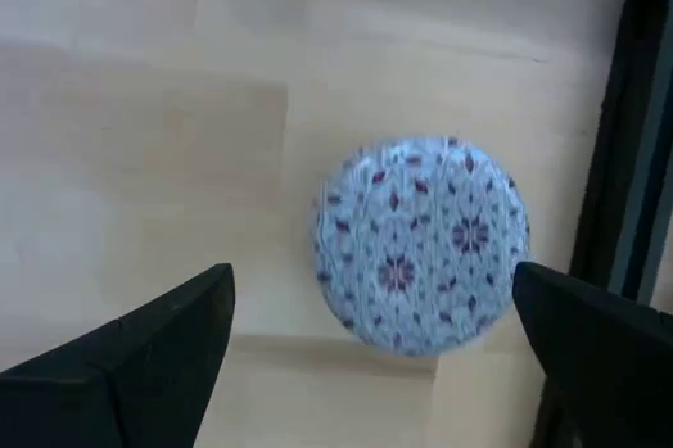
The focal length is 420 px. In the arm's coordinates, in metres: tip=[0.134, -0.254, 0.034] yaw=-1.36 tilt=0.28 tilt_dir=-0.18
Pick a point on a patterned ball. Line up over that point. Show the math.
Patterned ball: pixel (420, 231)
Where the gripper would land: (381, 280)
Gap right in the image ≈ 0.011 m
Gap up in the image ≈ 0.013 m
Image right, in the arm's axes = (cos(yaw), sin(yaw)) = (cos(-1.36), sin(-1.36)) = (0.209, -0.978)
Image up, in the arm's axes = (-sin(yaw), cos(yaw)) = (0.978, 0.209)
Move = gap right × image right + gap up × image up = 0.011 × (0.209, -0.978) + 0.013 × (0.978, 0.209) = (0.015, -0.008) m
Target = tip + move = (0.134, -0.254) + (0.015, -0.008) = (0.149, -0.262) m
Length of the move = √(0.015² + (-0.008)²) = 0.017 m
Lined up before the move (within 0.02 m)? 0.017 < 0.02, so yes
